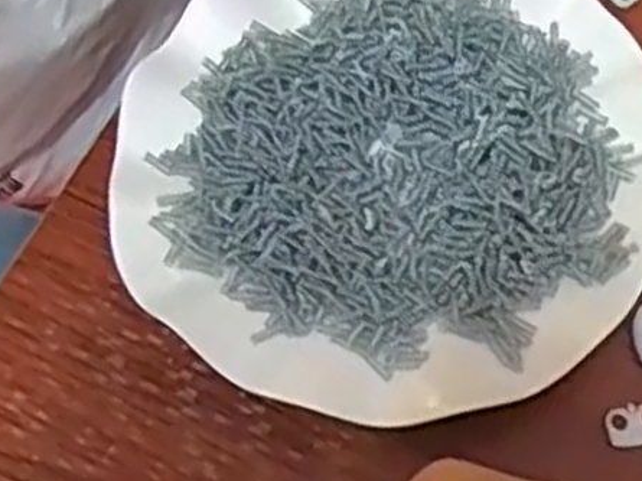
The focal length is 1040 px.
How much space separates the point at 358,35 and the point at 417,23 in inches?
0.87

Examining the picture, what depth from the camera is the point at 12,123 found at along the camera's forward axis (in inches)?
29.46

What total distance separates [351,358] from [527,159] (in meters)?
0.092

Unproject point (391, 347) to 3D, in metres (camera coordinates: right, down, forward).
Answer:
(0.023, 0.034, 0.335)

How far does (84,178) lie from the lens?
1.255ft

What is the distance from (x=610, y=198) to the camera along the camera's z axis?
0.347m

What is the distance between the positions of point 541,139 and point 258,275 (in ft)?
0.355

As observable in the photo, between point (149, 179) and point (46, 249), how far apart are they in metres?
0.051

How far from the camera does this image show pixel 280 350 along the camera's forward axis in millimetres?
335

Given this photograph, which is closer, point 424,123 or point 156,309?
point 156,309

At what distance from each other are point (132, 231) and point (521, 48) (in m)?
0.153

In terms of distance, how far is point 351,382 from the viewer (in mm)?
328

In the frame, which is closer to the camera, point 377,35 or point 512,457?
point 512,457

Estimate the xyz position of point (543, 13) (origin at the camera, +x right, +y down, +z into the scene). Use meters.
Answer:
(0.082, -0.083, 0.379)

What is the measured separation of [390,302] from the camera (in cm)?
34.3

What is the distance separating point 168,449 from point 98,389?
3.1cm

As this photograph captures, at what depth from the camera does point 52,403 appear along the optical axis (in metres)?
0.352

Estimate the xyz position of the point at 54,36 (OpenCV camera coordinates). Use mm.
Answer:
(-189, -144, 739)

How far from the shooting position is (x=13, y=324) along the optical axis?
14.32 inches

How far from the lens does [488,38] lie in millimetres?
376

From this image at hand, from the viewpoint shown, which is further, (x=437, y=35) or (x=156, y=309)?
(x=437, y=35)
